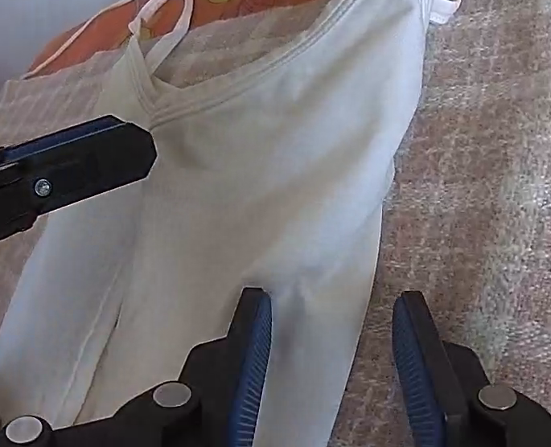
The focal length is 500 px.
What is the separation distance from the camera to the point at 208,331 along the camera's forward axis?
0.476 ft

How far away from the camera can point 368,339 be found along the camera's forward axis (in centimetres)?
12.6

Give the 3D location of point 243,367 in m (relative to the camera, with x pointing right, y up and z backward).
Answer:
(-0.007, -0.028, -0.094)

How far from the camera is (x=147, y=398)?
0.267 ft

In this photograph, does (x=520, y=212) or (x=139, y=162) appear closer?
(x=520, y=212)

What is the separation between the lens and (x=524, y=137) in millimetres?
125

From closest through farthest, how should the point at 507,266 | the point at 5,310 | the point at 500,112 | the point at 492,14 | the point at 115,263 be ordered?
the point at 507,266 → the point at 500,112 → the point at 492,14 → the point at 115,263 → the point at 5,310

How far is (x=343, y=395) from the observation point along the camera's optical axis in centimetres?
12.2

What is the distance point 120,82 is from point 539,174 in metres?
0.214

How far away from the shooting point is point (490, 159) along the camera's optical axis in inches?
5.06

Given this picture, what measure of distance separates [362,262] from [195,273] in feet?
0.176

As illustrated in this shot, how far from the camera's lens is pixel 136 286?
0.173m

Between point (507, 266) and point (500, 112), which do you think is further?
point (500, 112)

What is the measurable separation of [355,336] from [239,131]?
0.248 ft

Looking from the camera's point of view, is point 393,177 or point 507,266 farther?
point 393,177

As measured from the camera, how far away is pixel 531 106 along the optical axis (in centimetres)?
12.8

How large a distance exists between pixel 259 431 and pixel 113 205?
119mm

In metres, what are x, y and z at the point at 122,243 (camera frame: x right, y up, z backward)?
(-0.061, -0.009, -0.191)

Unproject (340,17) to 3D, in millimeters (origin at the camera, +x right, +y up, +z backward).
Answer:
(19, 63, -142)

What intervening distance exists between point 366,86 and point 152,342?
0.106 m

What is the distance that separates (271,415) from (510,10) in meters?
0.156

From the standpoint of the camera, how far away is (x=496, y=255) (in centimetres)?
11.4

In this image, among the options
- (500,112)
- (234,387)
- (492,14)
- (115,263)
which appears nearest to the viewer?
(234,387)
